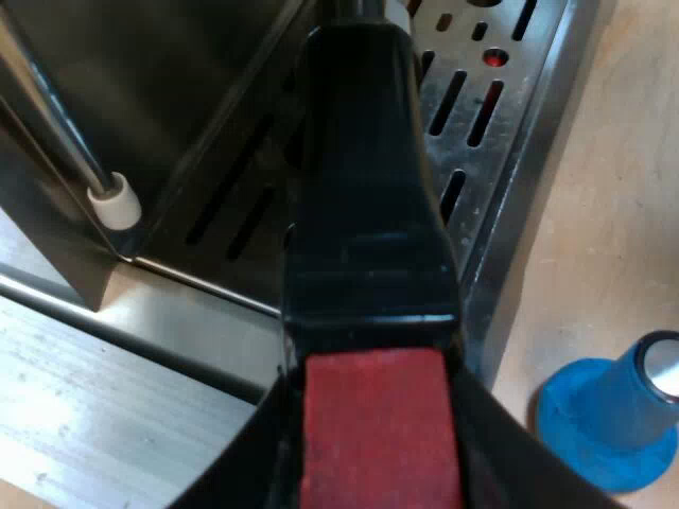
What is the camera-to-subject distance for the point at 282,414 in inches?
3.83

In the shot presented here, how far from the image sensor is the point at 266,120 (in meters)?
0.256

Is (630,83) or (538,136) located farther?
(630,83)

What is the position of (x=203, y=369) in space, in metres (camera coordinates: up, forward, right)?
(-0.032, 0.210, -0.047)

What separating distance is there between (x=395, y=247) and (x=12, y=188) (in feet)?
0.409

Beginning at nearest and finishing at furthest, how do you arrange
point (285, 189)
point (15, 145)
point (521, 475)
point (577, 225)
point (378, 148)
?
point (521, 475)
point (378, 148)
point (15, 145)
point (285, 189)
point (577, 225)

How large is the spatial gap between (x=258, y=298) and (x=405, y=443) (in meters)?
0.139

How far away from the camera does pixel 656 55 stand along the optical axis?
13.73 inches

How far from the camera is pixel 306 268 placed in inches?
3.61

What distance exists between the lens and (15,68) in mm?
146

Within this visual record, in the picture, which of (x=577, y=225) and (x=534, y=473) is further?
(x=577, y=225)

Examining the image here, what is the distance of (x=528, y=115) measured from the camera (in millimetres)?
255

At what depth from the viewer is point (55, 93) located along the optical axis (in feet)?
0.528

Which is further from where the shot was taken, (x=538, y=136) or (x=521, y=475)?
(x=538, y=136)

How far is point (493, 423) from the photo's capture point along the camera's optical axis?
9.2cm

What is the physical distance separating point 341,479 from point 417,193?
0.155 ft

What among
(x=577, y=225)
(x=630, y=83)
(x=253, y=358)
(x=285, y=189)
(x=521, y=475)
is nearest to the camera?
(x=521, y=475)

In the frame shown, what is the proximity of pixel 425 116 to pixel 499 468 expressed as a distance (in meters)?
0.195

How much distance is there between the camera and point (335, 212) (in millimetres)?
100

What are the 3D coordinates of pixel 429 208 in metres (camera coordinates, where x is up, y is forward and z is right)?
(0.010, 0.102, 0.013)

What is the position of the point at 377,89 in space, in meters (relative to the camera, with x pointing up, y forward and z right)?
(0.034, 0.119, 0.005)

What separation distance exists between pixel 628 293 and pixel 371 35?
198 mm

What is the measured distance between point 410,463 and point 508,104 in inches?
8.13
